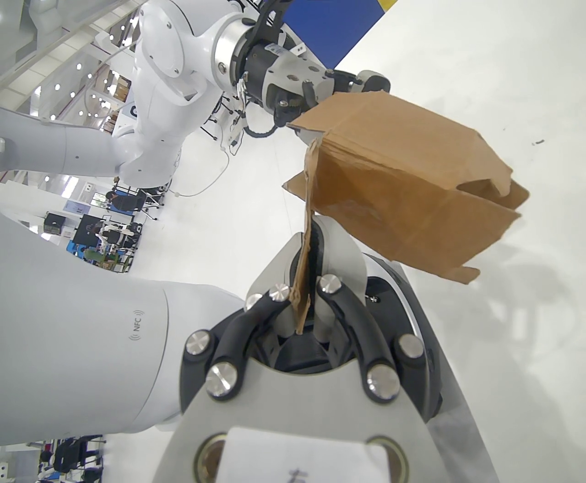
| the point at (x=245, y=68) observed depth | 8.6 inches. |
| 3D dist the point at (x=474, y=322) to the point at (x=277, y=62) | 13.5 inches. |
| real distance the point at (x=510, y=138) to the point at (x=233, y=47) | 13.3 inches. |
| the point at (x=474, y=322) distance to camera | 9.5 inches. |
